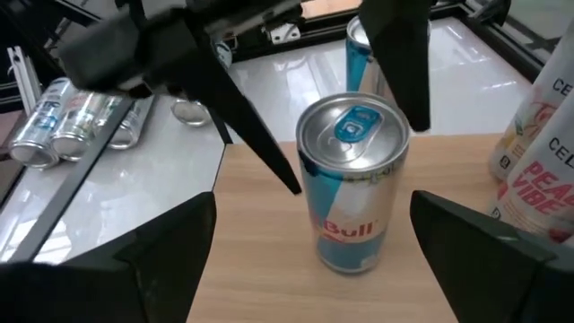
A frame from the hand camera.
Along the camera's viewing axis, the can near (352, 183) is 12.8 centimetres out.
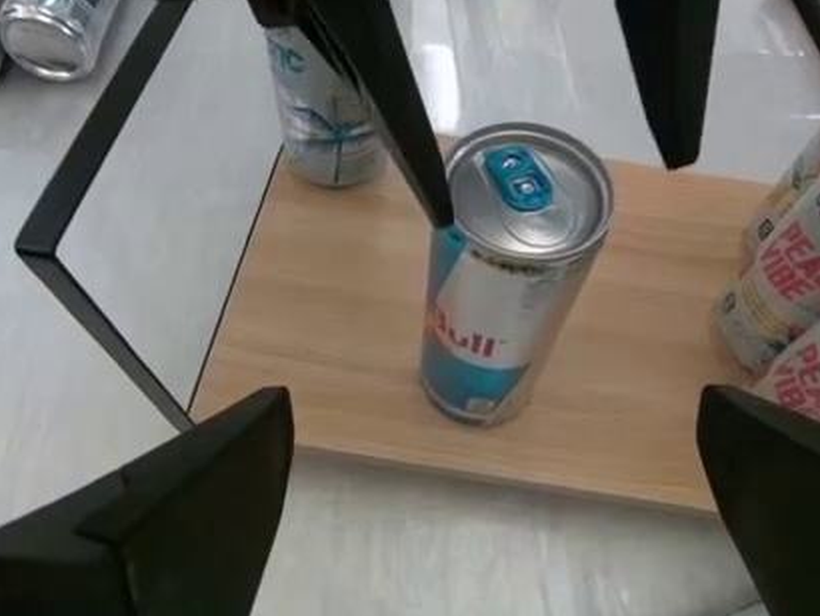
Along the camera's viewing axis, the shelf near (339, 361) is 30.9 centimetres out.
